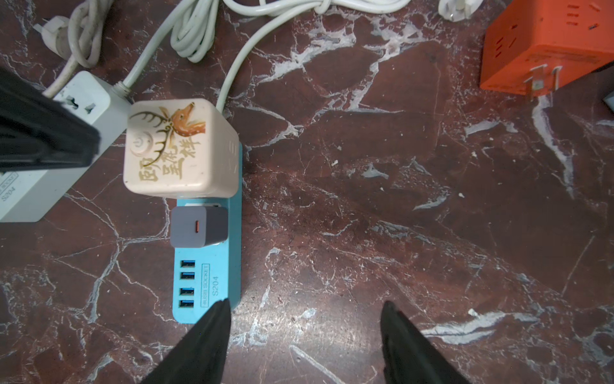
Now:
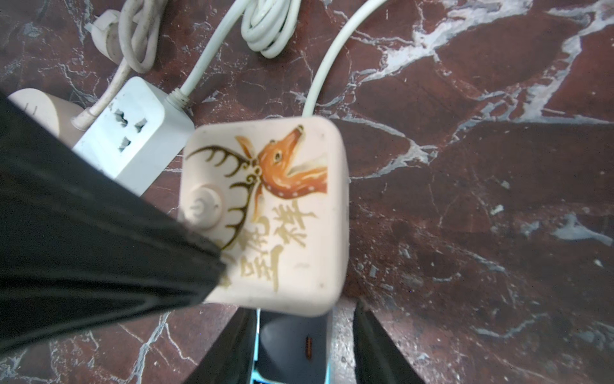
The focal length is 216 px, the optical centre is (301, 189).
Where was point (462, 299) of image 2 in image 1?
[315, 217]
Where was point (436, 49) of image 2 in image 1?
[303, 64]
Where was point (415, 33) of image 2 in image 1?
[292, 52]
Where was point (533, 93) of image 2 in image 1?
[354, 94]
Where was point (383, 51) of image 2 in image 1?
[272, 63]
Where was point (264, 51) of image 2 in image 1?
[189, 57]
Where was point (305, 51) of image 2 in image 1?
[220, 59]
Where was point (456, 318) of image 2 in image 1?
[312, 228]
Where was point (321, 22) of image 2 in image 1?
[232, 40]
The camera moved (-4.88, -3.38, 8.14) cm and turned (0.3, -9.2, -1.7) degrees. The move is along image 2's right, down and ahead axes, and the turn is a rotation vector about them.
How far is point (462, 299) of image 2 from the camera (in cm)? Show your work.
Match in image 1: (315, 217)
Lens distortion: small, but non-square pixels can throw off triangulation
Depth by eye ≈ 12.9 cm
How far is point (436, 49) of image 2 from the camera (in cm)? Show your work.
Match in image 1: (303, 64)
Lens distortion: small, but non-square pixels can throw off triangulation
Depth by eye ≈ 14.8 cm
